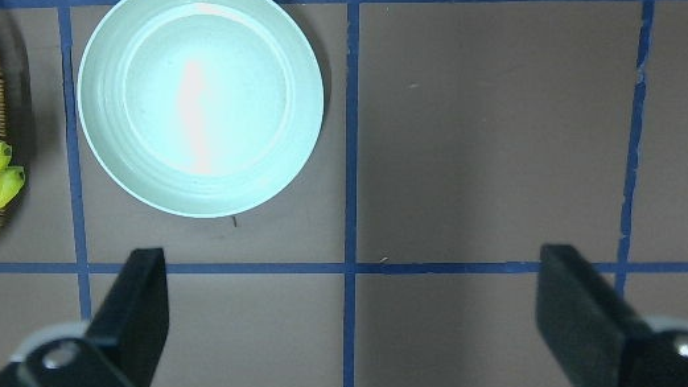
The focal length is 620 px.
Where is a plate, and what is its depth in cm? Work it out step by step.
Pixel: (200, 90)
Edge pixels: (112, 9), (287, 184)
Apparent size = sqrt((287 - 112)**2 + (184 - 9)**2) = 247 px
Real size ~ 19.8 cm
Distance = focal length * real size / apparent size = 620 * 19.8 / 247 = 49.7 cm
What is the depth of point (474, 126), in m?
0.521
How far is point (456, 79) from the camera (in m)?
0.513
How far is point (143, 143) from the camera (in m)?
0.520
